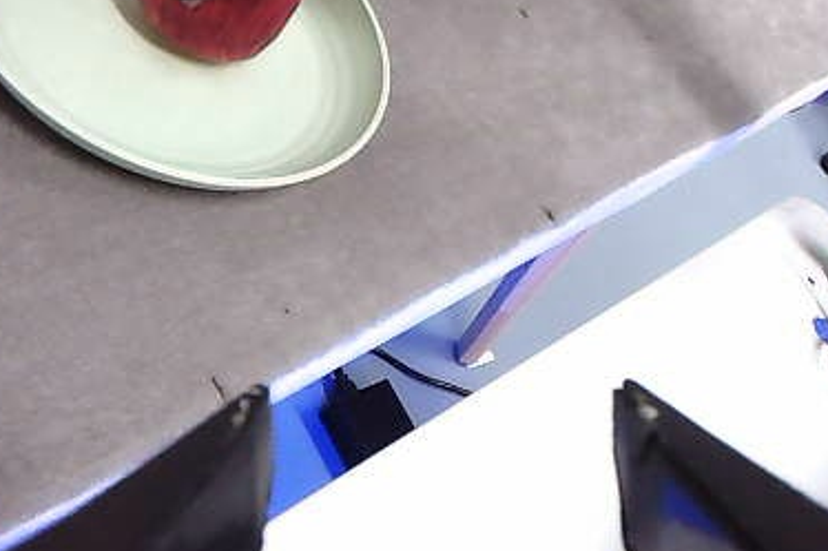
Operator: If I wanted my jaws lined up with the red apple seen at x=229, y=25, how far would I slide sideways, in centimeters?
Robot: Left by 9.3 centimeters
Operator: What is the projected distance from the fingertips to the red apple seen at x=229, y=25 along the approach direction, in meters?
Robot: 0.326 meters
